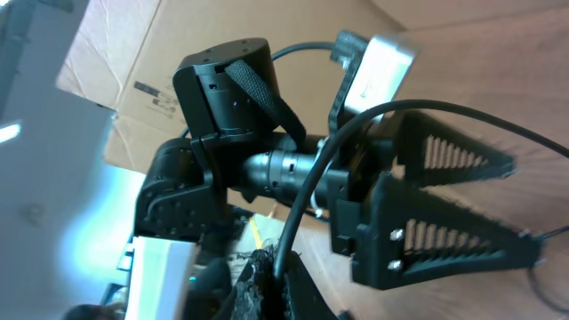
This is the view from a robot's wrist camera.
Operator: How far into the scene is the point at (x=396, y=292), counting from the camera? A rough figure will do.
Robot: 59 cm
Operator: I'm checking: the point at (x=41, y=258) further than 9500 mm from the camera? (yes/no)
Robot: No
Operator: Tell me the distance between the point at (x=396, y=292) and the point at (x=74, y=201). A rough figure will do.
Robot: 475 cm
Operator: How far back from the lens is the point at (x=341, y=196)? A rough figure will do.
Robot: 16 cm
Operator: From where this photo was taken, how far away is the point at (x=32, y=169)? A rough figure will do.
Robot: 385 cm
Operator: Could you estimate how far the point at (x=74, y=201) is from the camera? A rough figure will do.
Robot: 408 cm
